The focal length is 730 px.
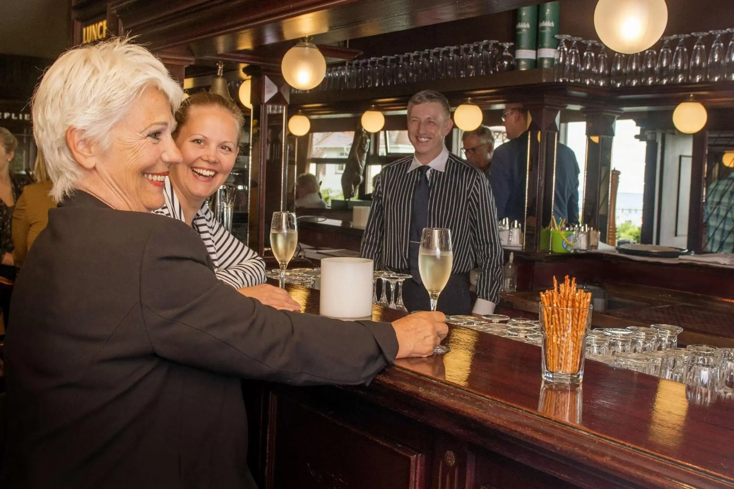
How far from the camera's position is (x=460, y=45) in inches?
293

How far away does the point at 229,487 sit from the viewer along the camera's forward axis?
1.55 metres

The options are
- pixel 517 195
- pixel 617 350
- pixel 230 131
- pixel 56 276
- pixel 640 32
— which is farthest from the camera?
pixel 517 195

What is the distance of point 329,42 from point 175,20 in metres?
0.80

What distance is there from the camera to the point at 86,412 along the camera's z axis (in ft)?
4.40

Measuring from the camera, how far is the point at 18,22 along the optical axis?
22.9ft

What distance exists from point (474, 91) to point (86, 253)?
222 inches

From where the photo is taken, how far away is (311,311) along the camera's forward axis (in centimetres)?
215

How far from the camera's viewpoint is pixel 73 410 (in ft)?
4.40

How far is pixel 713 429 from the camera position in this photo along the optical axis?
1.19m

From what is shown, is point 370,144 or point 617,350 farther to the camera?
point 370,144

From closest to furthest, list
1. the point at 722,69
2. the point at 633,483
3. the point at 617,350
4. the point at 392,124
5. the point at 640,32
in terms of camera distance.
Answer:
the point at 633,483, the point at 617,350, the point at 640,32, the point at 722,69, the point at 392,124

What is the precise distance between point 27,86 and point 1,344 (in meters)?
8.68

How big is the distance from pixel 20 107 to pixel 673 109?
8392 millimetres

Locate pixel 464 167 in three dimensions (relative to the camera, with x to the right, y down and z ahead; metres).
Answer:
(0.52, -0.41, 3.88)

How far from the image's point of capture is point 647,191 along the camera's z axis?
9172 millimetres

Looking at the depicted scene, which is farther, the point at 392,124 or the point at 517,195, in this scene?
the point at 392,124

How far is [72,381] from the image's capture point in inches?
52.3

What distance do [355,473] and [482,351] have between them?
1.39 feet

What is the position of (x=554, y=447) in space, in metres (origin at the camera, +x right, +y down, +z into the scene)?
(0.30, 0.33, 1.18)

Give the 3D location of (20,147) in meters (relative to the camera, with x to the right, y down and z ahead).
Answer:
(-5.03, -1.41, 10.57)

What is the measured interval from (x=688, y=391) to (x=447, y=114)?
8.83ft
